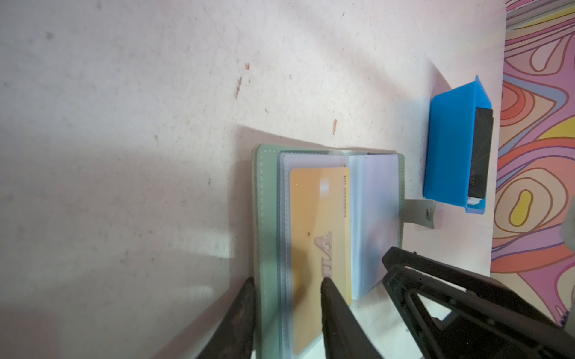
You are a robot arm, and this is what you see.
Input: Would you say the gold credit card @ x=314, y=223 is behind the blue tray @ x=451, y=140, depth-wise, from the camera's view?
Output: no
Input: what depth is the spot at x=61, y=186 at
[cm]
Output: 6 cm
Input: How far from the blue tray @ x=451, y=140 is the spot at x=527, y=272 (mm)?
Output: 621 mm
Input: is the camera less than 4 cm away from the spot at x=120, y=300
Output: no
